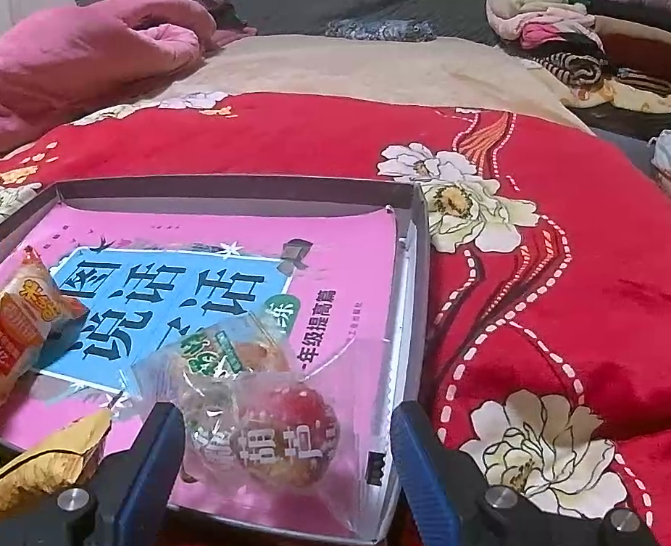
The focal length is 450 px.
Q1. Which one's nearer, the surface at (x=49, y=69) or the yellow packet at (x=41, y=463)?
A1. the yellow packet at (x=41, y=463)

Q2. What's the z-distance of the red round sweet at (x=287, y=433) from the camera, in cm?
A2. 10.9 cm

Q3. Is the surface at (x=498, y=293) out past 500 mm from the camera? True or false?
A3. false

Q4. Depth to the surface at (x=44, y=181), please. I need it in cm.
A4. 39.5 cm

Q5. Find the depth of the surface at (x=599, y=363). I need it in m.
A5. 0.169 m

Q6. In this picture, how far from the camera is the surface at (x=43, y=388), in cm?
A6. 18.1 cm

